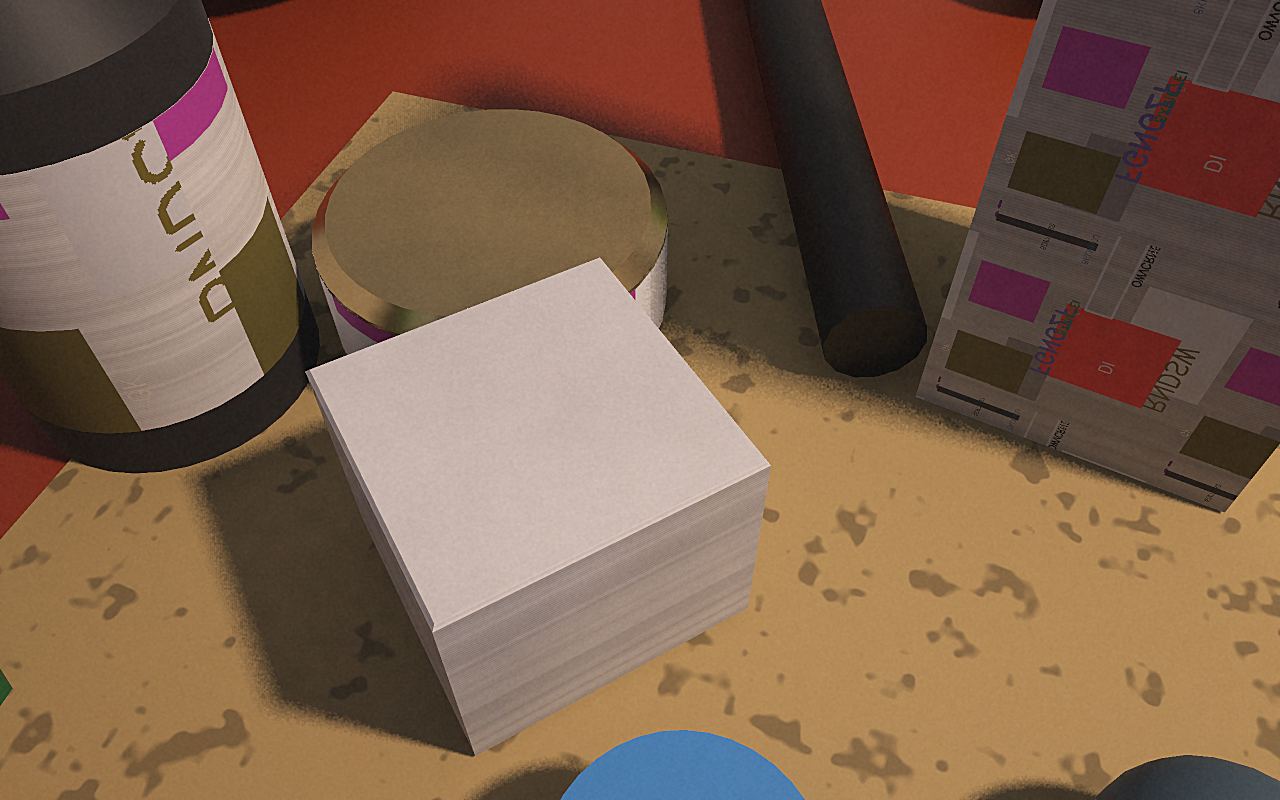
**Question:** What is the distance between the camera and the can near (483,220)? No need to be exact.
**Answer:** 9in.

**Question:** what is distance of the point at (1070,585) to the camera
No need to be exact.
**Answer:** 8in.

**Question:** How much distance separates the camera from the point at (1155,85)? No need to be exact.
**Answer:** 7in.

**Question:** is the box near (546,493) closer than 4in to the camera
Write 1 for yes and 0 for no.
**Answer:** 0

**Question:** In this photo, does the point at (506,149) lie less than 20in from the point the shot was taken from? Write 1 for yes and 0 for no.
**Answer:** 1

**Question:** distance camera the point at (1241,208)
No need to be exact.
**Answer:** 7in.

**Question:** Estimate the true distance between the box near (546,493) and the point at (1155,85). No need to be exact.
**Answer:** 5in.

